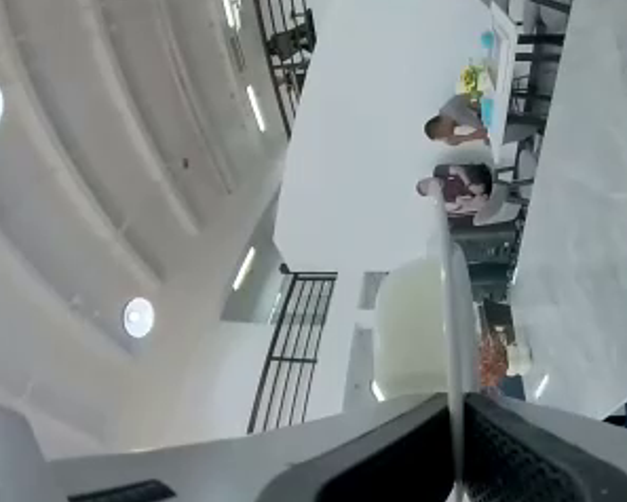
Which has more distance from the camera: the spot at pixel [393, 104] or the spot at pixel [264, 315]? The spot at pixel [264, 315]
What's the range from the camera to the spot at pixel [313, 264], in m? 5.73m
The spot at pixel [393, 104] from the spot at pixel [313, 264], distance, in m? 3.21m
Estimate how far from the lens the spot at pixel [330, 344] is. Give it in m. 4.79m
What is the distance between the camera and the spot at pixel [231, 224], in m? 7.57m
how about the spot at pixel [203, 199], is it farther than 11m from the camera No
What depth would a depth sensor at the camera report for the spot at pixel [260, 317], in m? 5.97m
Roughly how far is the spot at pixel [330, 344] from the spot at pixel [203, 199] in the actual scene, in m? 4.69m
